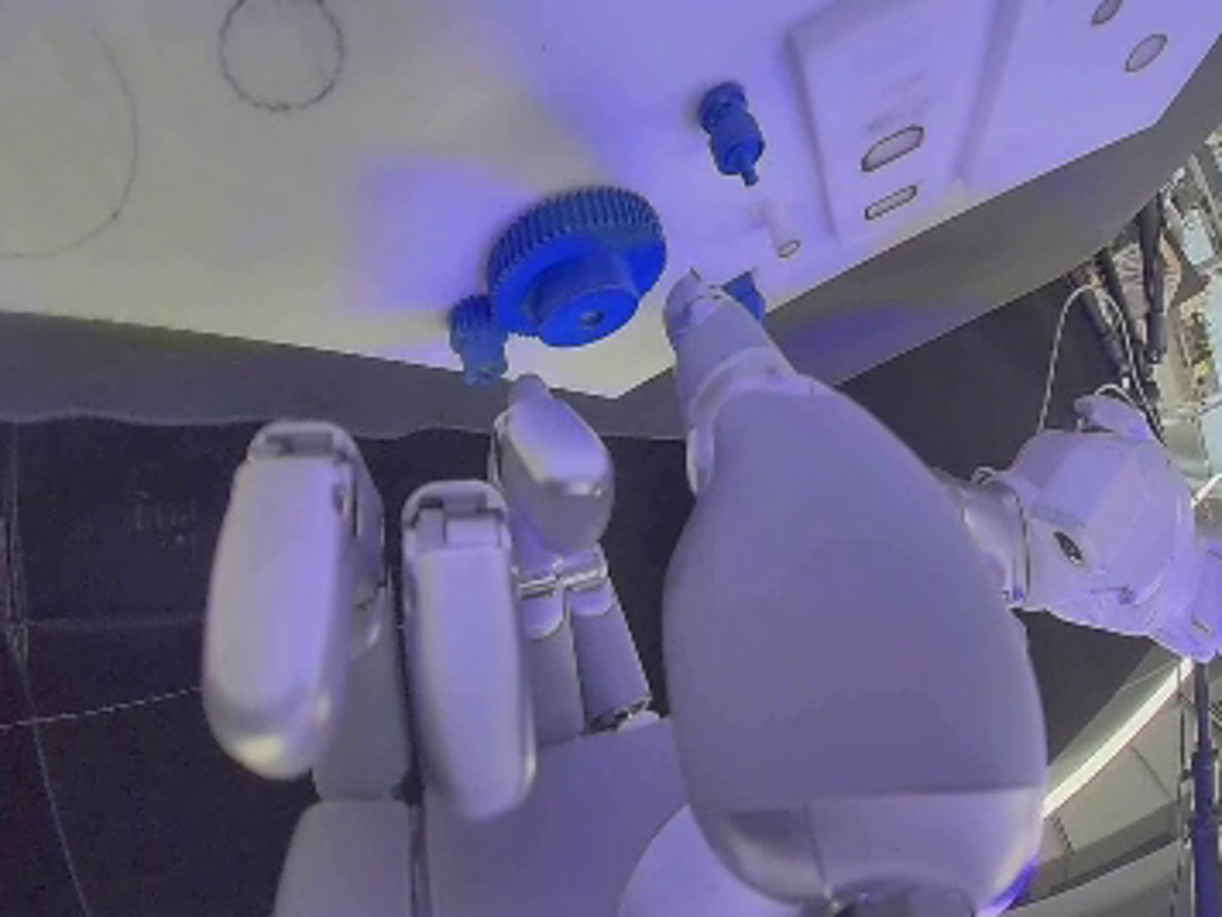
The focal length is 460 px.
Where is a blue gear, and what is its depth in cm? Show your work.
Location: (574, 266)
Edge pixels: (576, 194), (576, 345)
Apparent size = 345 - 194 = 151 px
True size ~ 4.5 cm
Depth = focal length * true size / apparent size = 460 * 4.5 / 151 = 13.7 cm
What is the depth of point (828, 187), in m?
0.15
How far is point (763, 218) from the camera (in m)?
0.17
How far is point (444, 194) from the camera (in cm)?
10.6
